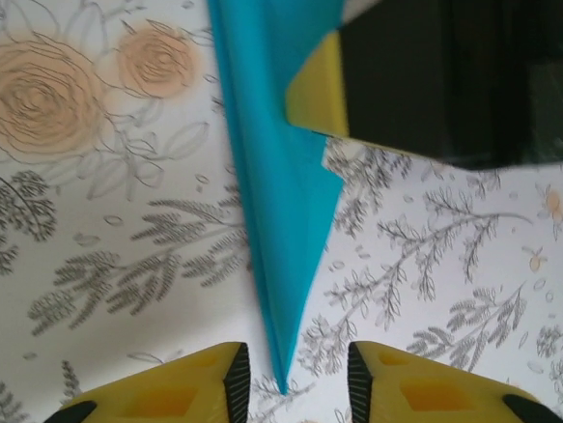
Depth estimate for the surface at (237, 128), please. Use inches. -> Depth: 5.9 inches.
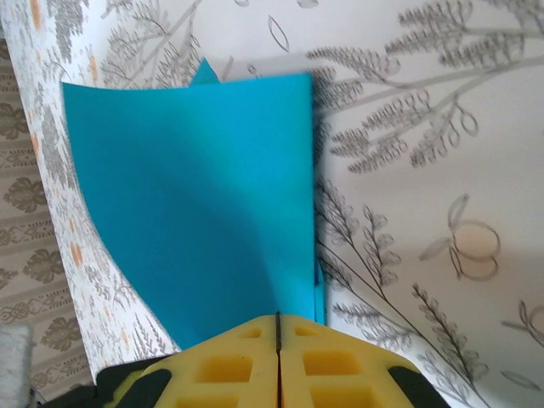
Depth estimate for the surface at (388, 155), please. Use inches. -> Depth: 3.3 inches.
